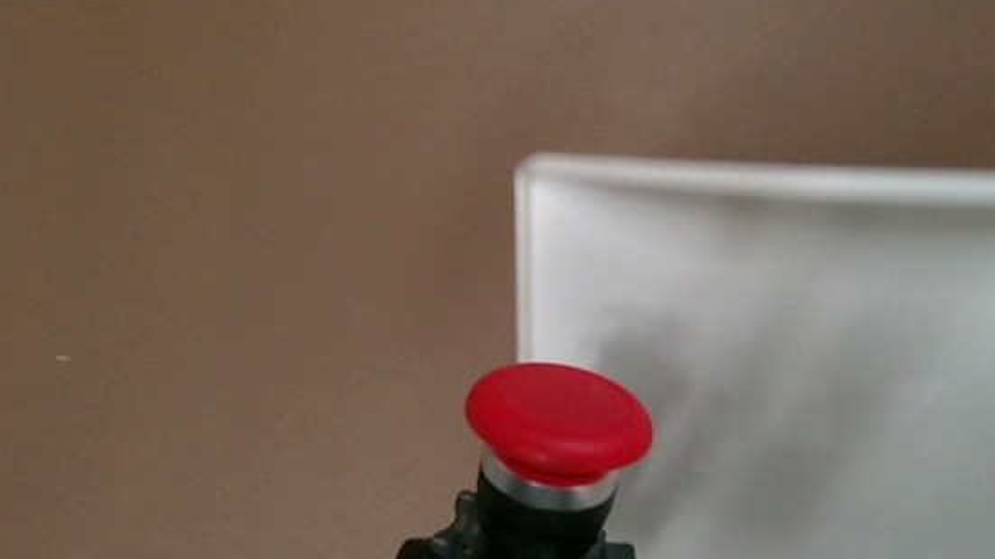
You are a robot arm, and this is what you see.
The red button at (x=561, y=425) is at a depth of 6 inches.
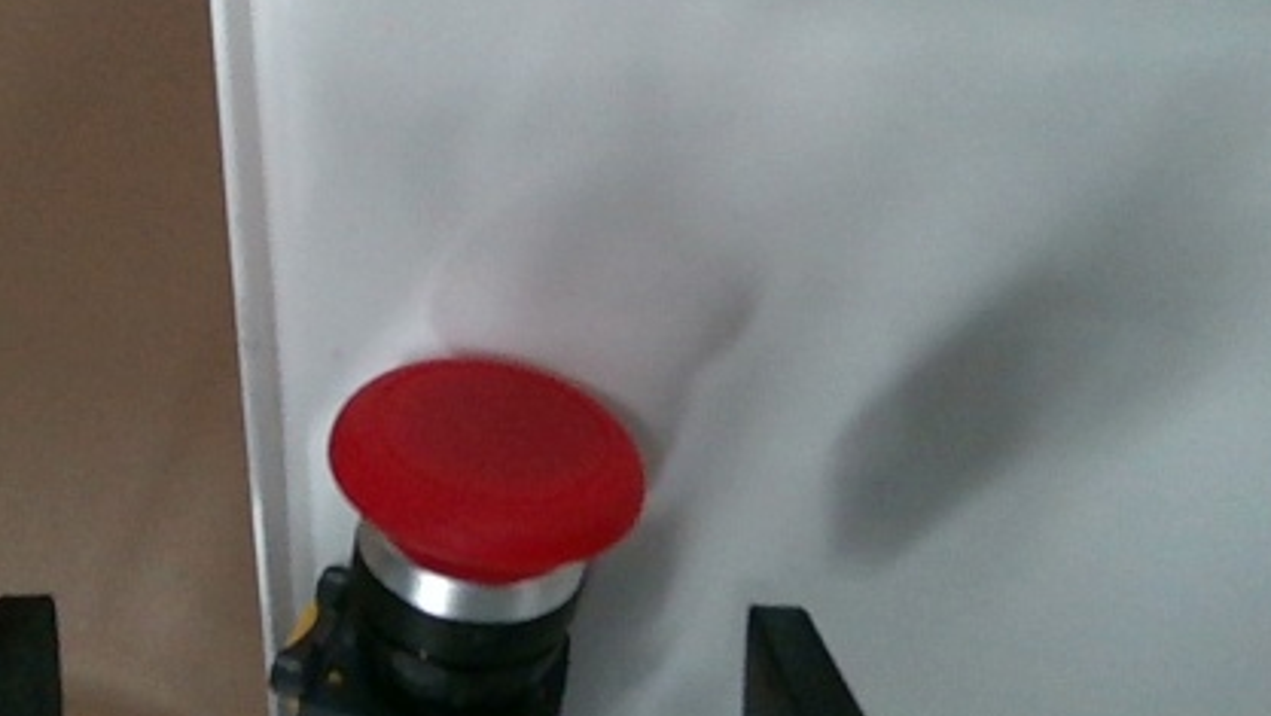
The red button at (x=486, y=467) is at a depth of 6 inches.
